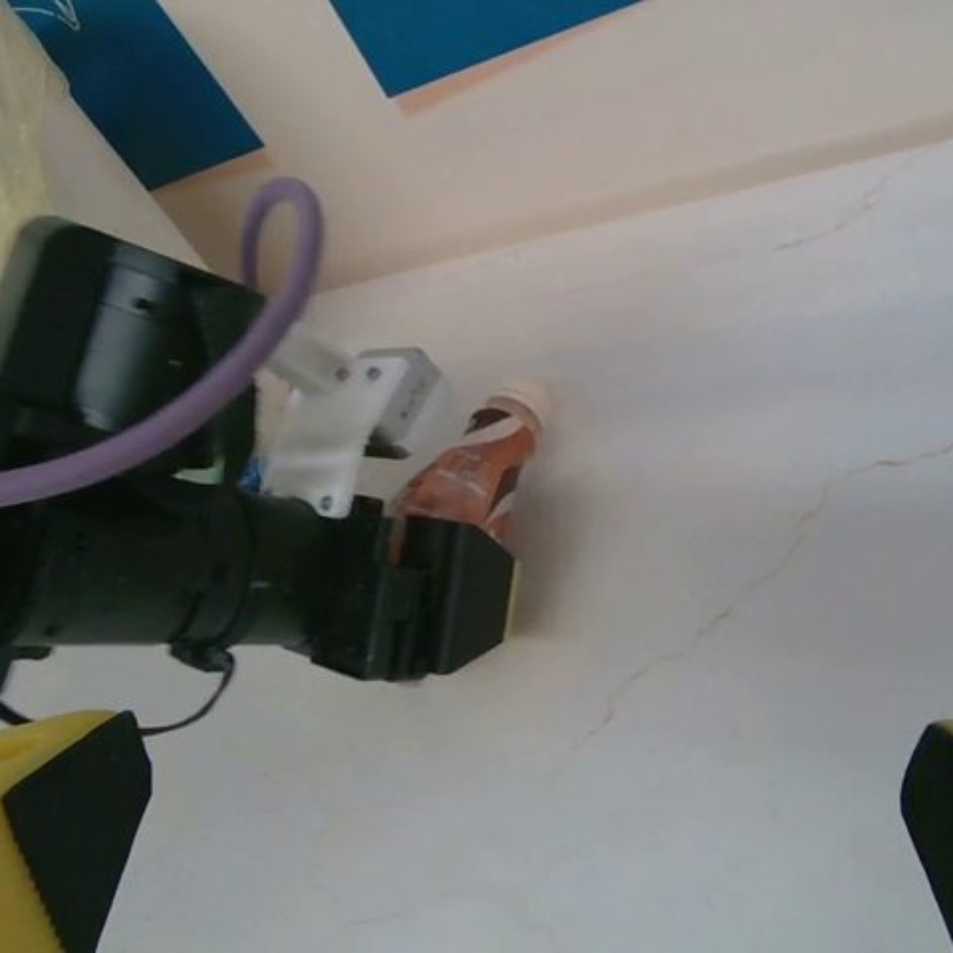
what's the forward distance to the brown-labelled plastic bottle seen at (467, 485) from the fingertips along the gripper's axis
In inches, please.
10.1 in
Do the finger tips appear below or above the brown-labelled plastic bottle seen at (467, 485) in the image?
Below
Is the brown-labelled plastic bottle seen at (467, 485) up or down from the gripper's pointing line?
Down
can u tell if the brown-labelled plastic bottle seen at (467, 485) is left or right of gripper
Left
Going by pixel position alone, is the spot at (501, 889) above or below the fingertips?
Below
